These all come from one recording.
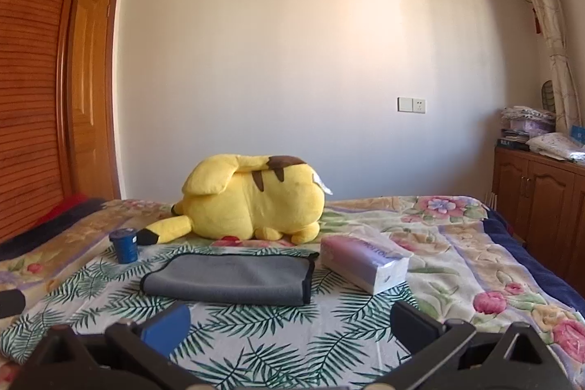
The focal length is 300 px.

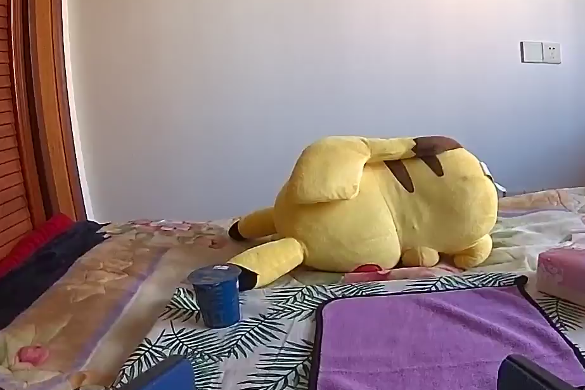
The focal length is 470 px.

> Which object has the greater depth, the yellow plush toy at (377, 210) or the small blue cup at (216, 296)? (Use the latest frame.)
Depth comparison of the yellow plush toy at (377, 210) and the small blue cup at (216, 296): the farther is the yellow plush toy.
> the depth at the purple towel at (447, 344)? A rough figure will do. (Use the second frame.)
The estimated depth of the purple towel at (447, 344) from the camera is 0.49 metres.
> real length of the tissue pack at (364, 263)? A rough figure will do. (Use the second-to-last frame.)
At its longest, the tissue pack at (364, 263) measures roughly 0.16 metres.
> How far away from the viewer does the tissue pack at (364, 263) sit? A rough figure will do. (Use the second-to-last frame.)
The distance from the camera to the tissue pack at (364, 263) is 0.48 metres.
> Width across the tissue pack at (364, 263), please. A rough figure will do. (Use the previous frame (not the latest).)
From the image, the width of the tissue pack at (364, 263) is estimated at 0.10 metres.
